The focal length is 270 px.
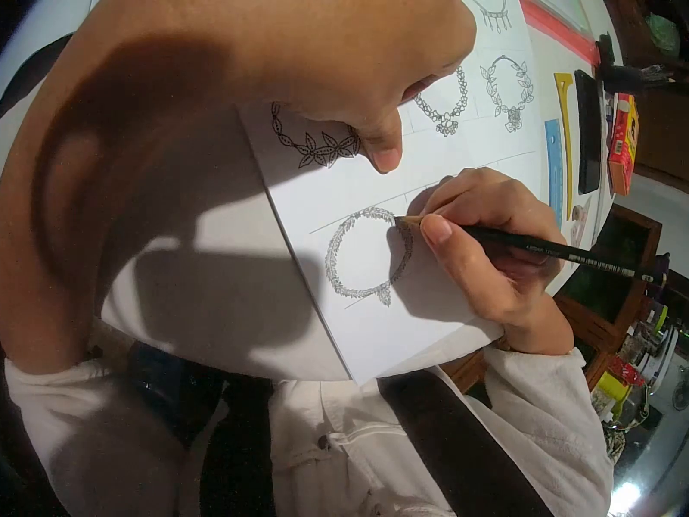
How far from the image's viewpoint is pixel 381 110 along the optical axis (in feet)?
0.366

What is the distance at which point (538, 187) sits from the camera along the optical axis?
0.615 feet

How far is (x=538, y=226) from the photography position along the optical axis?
0.326 feet

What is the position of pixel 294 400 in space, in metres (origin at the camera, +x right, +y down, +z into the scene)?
(-0.052, 0.144, 0.239)

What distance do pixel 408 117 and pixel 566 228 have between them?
0.883 feet

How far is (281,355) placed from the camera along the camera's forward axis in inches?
6.62

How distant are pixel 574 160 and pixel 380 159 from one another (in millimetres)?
269

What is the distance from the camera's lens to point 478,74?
0.134m

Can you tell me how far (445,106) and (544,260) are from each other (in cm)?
10.9

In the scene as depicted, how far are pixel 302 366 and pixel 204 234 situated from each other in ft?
0.369

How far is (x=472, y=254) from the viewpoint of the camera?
0.121 meters

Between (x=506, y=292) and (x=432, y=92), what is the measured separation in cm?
12.6

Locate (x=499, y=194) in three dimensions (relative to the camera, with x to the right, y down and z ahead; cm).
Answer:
(7.0, -2.9, 10.3)

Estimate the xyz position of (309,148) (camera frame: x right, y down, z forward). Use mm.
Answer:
(-18, -55, 124)

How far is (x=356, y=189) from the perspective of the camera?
0.467ft

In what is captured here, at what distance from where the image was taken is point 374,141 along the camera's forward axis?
123 millimetres

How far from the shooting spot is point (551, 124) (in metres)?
0.175
